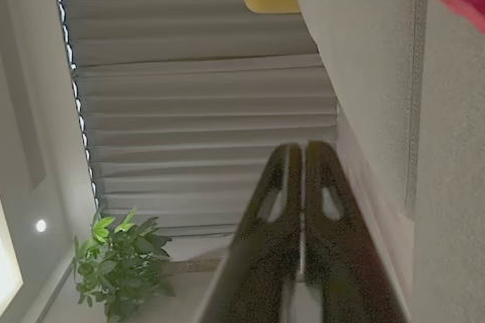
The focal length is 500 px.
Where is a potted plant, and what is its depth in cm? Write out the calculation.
Pixel: (119, 258)
Edges: (79, 299), (160, 235)
Size in the image = √((160 - 79)² + (299 - 235)²) = 103 px
Actual size ≈ 70.4 cm
Distance = focal length × actual size / size in the image = 500 × 70.4 / 103 = 341.7 cm
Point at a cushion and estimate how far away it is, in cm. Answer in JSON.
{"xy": [362, 13], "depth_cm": 70.5}
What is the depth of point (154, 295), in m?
3.594
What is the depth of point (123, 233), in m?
3.543
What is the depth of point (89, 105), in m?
3.893
